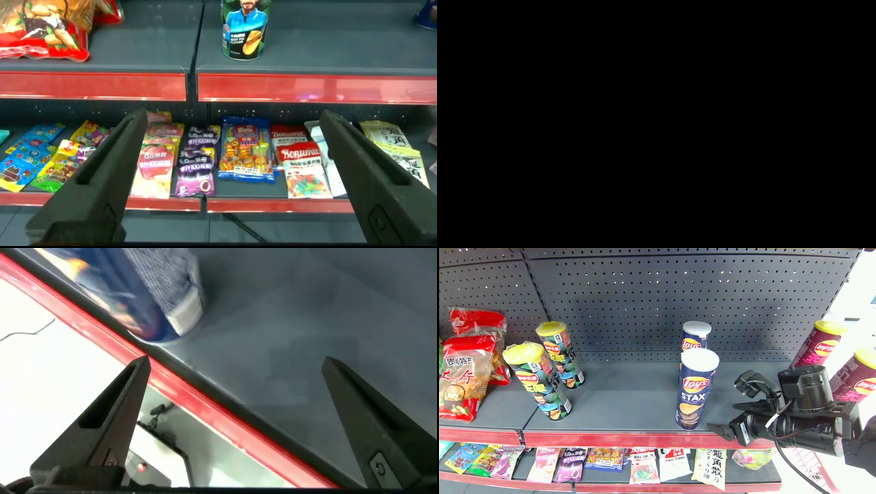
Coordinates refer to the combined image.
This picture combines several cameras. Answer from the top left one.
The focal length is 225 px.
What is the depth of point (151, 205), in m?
0.598
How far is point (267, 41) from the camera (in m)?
0.377
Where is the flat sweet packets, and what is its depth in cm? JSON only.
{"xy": [246, 160], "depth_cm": 64.6}
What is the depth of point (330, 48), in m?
0.363
